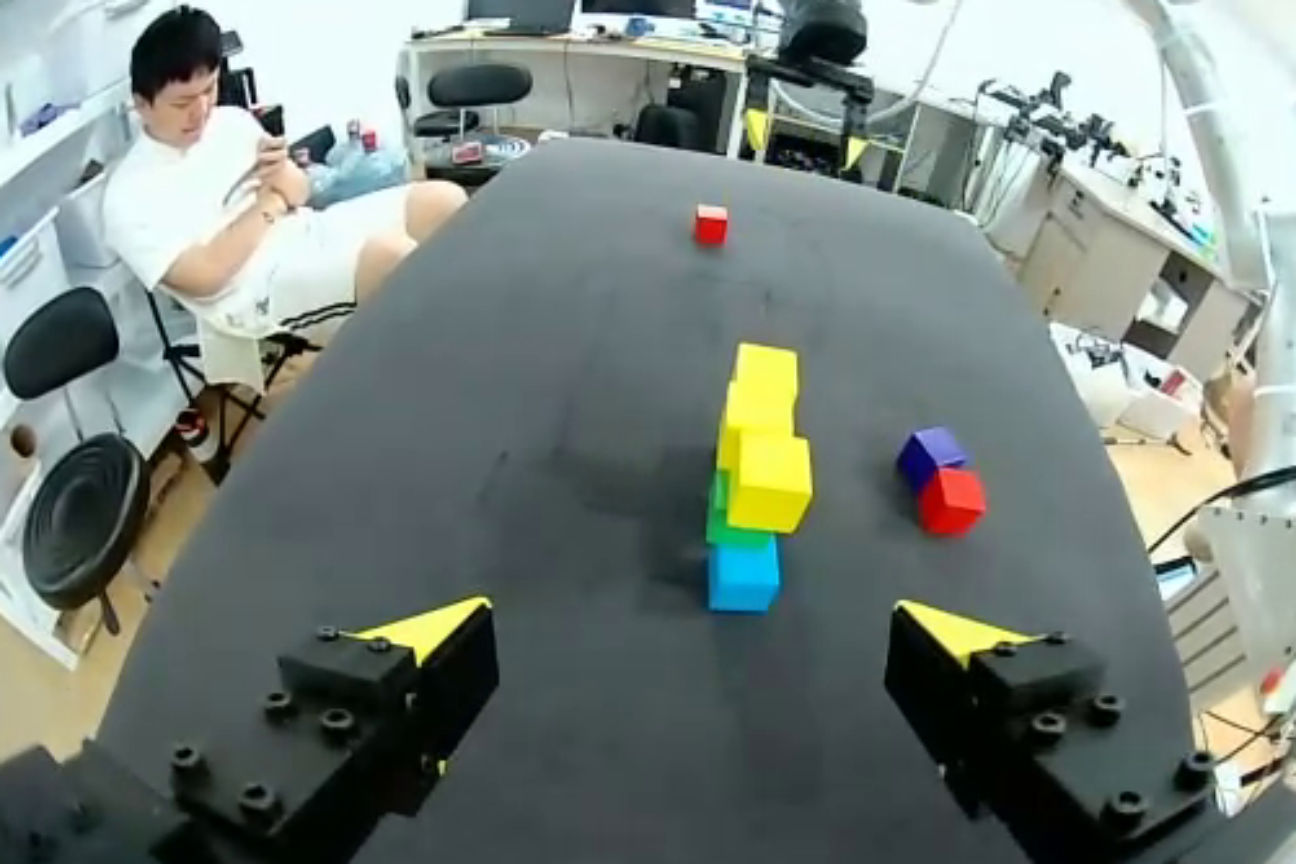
- Could you tell me the width of the yellow cube at x=772, y=495? (Unit: inches)
- around 1.3 inches
- Which is the more faraway one, the blue cube at x=743, y=567 or the yellow cube at x=772, y=495?
- the blue cube
- For this image, determine the depth of the purple cube at x=932, y=448. (Unit: inches)
- around 13.0 inches
